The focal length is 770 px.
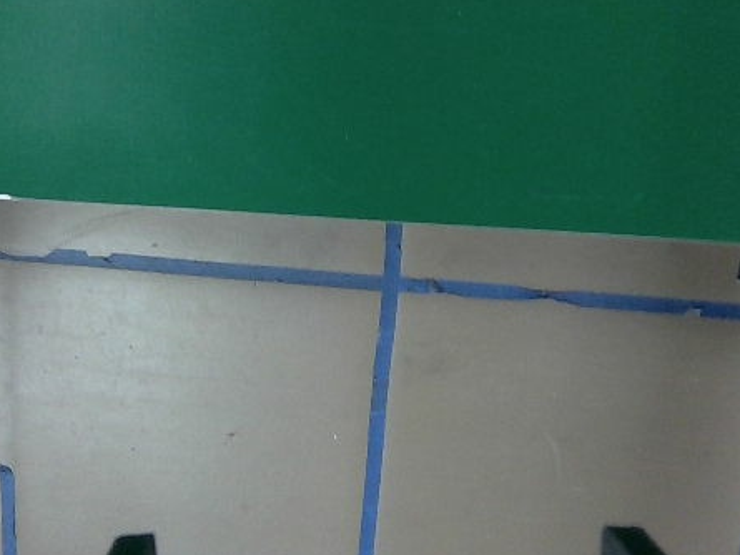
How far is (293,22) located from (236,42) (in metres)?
0.029

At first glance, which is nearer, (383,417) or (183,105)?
(183,105)

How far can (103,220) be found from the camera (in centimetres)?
46.3

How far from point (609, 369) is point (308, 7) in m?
0.274

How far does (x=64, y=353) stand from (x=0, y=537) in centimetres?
14.7

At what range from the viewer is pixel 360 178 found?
37.9 centimetres

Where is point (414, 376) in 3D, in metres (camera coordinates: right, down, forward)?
(0.027, 0.061, 0.477)

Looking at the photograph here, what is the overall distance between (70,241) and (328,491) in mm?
228

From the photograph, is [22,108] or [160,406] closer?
[22,108]

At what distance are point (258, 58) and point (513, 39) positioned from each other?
121mm

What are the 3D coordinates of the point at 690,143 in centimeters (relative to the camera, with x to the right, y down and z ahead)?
(15.1, -6.3, 37.0)

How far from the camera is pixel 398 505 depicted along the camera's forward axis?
0.497m

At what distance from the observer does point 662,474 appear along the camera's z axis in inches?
19.04

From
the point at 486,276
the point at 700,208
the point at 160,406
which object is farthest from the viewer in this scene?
the point at 160,406

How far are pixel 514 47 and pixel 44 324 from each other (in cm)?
33.0

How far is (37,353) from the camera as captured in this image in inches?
19.12

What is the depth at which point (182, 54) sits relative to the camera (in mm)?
371

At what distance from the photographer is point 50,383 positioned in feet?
1.607

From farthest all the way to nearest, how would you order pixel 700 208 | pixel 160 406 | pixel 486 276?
pixel 160 406, pixel 486 276, pixel 700 208

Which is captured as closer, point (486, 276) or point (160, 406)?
point (486, 276)

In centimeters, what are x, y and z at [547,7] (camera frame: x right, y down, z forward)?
(8.2, -12.5, 36.0)

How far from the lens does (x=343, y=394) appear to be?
1.581 ft

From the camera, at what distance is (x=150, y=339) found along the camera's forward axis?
48.0 centimetres
